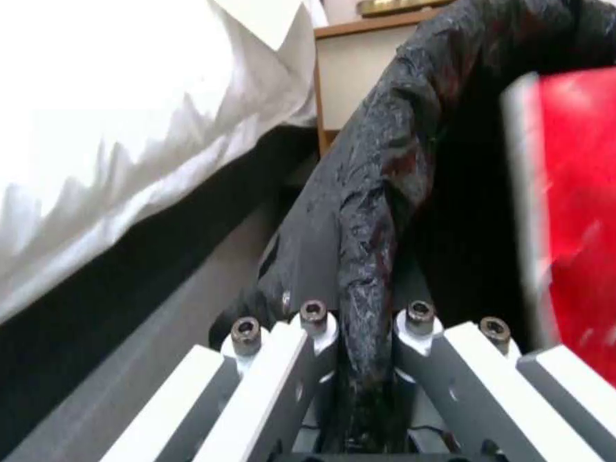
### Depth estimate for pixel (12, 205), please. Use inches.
10.8

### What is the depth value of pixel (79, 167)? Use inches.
12.7

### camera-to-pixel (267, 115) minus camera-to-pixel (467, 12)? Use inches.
19.0

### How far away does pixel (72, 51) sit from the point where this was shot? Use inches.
12.8

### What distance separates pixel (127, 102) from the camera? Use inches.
14.4

